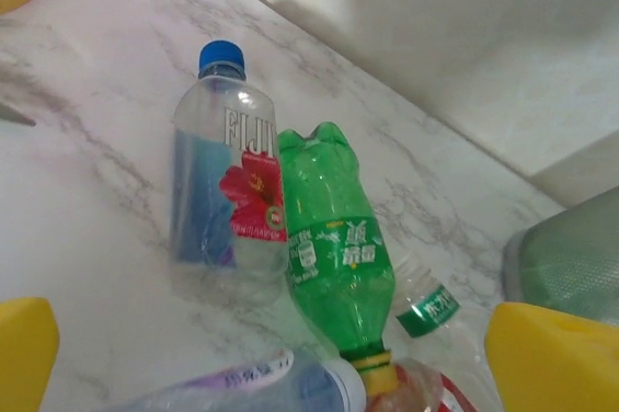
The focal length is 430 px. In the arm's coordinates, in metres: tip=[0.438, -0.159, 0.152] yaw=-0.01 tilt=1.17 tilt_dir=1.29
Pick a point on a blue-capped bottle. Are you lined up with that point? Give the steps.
Blue-capped bottle: at (228, 216)
Spot straight below the gripper: (107, 391)
Error right in the picture ≈ 0.029 m
Error up in the picture ≈ 0.077 m
Picture right, in the arm's axes = (cos(yaw), sin(yaw)) = (cos(-0.01), sin(-0.01)) = (1.000, -0.010)
Picture up, in the arm's axes = (-sin(yaw), cos(yaw)) = (0.010, 1.000)
Move = error right · picture right + error up · picture up = 0.029 · (1.000, -0.010) + 0.077 · (0.010, 1.000) = (0.030, 0.077) m
Target = tip + move = (0.438, -0.159) + (0.030, 0.077) = (0.468, -0.082) m
Distance to move = √(0.030² + 0.077²) = 0.083 m
Lined up (within 0.02 m)? 0.083 ≥ 0.02, so no
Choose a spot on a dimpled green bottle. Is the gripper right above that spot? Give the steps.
Dimpled green bottle: at (340, 273)
Spot straight below the gripper: (107, 391)
Error right in the picture ≈ 0.099 m
Error up in the picture ≈ 0.063 m
Picture right, in the arm's axes = (cos(yaw), sin(yaw)) = (cos(-0.01), sin(-0.01)) = (1.000, -0.010)
Picture up, in the arm's axes = (-sin(yaw), cos(yaw)) = (0.010, 1.000)
Move = error right · picture right + error up · picture up = 0.099 · (1.000, -0.010) + 0.063 · (0.010, 1.000) = (0.100, 0.062) m
Target = tip + move = (0.438, -0.159) + (0.100, 0.062) = (0.538, -0.097) m
Distance to move = √(0.100² + 0.062²) = 0.118 m
Lined up (within 0.02 m)? 0.118 ≥ 0.02, so no
